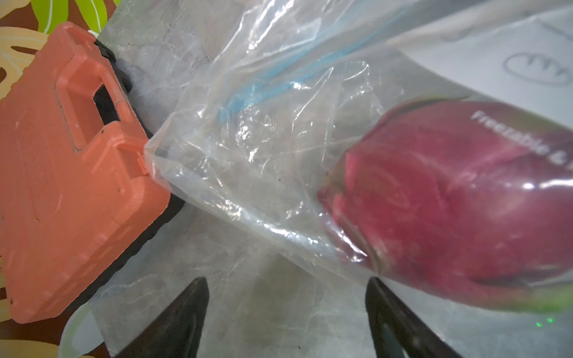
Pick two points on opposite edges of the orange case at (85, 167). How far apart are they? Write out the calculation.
True size ≈ 28.3 cm
Edges: (85, 31), (85, 288)
Size in pixels = 288 - 31 = 257 px
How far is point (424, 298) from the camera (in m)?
0.139
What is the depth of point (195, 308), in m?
0.083
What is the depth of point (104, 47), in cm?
27.4
